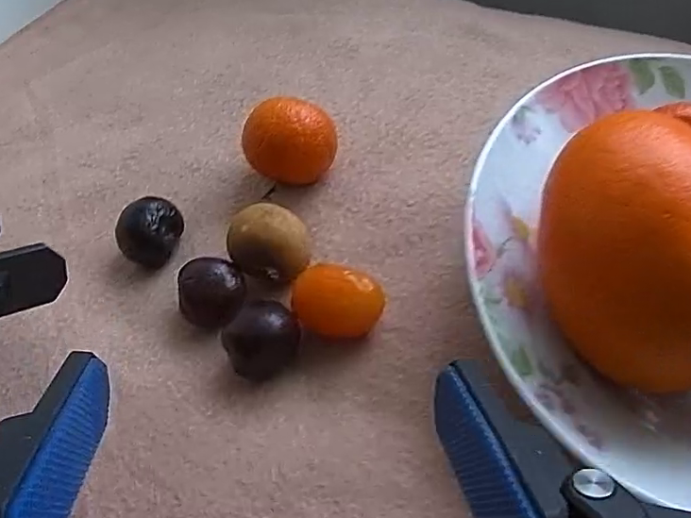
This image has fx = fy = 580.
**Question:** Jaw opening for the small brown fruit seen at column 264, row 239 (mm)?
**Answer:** I'd say 29 mm.

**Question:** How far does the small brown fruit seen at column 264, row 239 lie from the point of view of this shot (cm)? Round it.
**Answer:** I'd estimate 19 cm.

